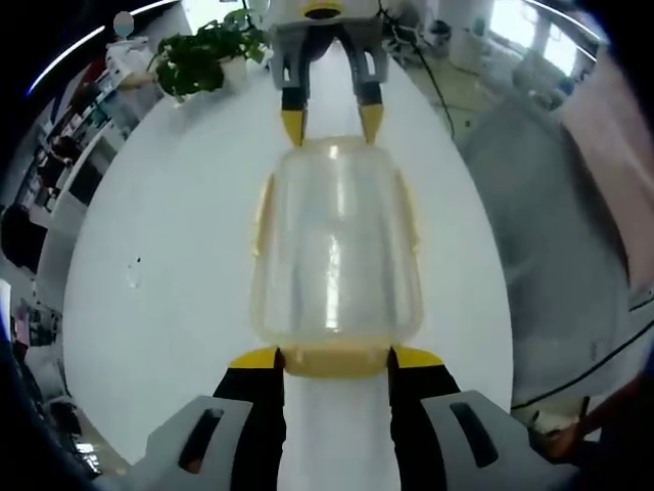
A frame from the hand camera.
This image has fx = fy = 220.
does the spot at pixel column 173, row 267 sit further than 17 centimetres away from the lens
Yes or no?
Yes
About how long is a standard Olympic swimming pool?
50 metres
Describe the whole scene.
Two grippers with yellow tips are at opposite ends of a clear plastic container over a white table. A green potted plant stands near the far end of the table, and a busy room with other furniture and bright windows is visible around it. The view is curved, as if through a wide-angle lens.
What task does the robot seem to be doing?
Gripping a clear plastic container
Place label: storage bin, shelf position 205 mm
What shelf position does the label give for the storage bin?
205 mm
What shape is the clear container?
It is roughly rectangular with rounded corners.
